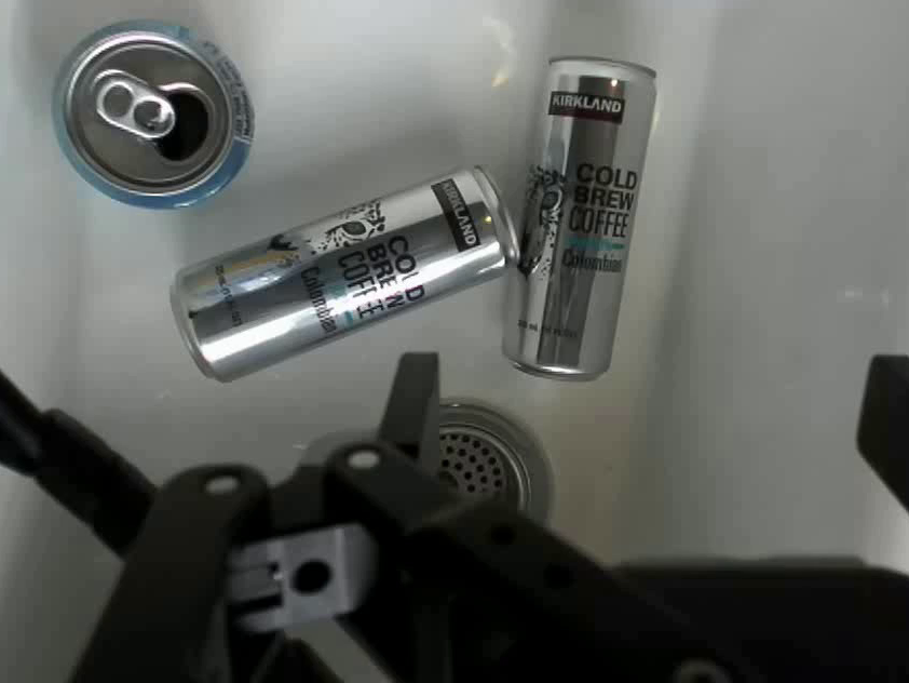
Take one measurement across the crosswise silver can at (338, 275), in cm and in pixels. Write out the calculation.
Actual size ≈ 15.8 cm
Edges: (181, 334), (506, 213)
Size in the image = √((506 - 181)² + (334 - 213)²) = 347 px
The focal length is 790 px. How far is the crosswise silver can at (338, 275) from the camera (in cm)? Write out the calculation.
Distance from the camera = focal length · actual size / size in the image = 790 · 15.8 / 347 = 36.0 cm
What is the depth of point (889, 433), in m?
0.153
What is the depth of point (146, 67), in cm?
28.1
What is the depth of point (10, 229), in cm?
35.9
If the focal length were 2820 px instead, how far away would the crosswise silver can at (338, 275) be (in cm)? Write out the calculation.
Distance from the camera = focal length · actual size / size in the image = 2820 · 15.8 / 347 = 128.4 cm
